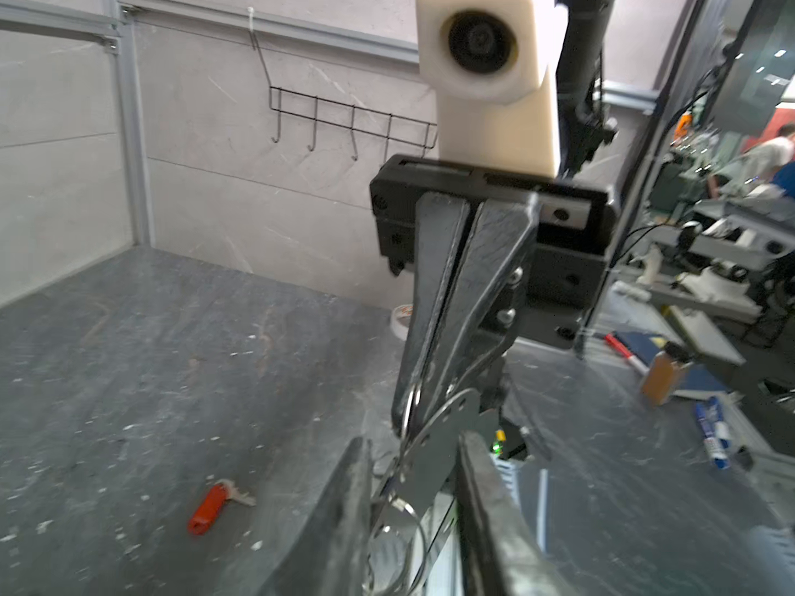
displacement to the red tag at [212, 504], fingertip origin, gripper axes
Use centimetres. Digits only. Positive means right and up and forward. -21.5, -32.1, 18.1
